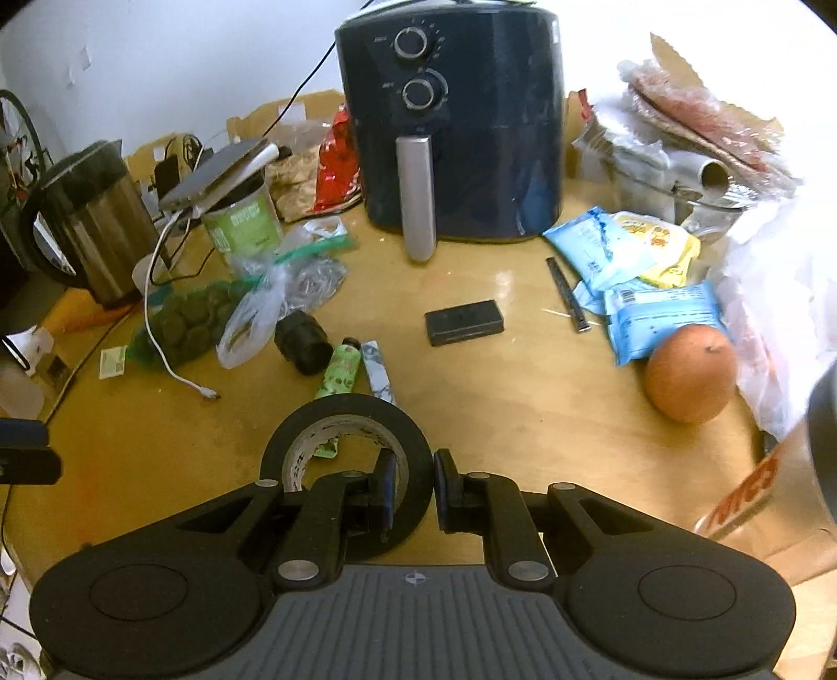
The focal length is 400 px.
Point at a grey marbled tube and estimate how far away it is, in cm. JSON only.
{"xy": [378, 374], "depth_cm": 33.0}
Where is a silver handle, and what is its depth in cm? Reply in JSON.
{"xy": [418, 196], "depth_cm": 35.1}
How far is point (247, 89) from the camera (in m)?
0.715
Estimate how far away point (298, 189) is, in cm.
60.3
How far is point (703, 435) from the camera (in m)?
0.253
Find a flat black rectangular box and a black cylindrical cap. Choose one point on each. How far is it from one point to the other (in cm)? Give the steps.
Flat black rectangular box: at (464, 322), depth: about 35.0 cm
Black cylindrical cap: at (304, 343), depth: about 32.7 cm
Gap in the image plane: about 14.0 cm
Depth gap = 35.0 - 32.7 = 2.3 cm
Distance = sqrt(gap in the image plane^2 + depth gap^2) = sqrt(14.0^2 + 2.3^2) = 14.2 cm
